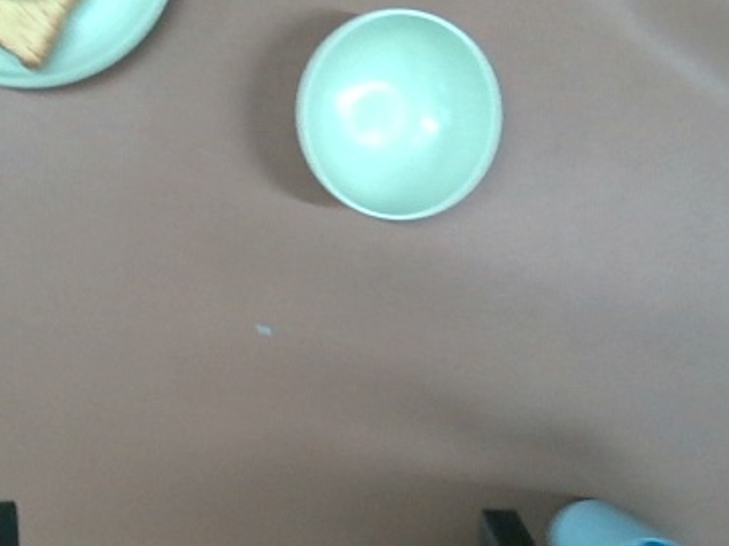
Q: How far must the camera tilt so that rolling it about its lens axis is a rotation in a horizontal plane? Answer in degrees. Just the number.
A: 17
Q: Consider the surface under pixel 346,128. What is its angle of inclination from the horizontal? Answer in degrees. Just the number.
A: 12
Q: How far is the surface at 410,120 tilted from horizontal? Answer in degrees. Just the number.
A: 10
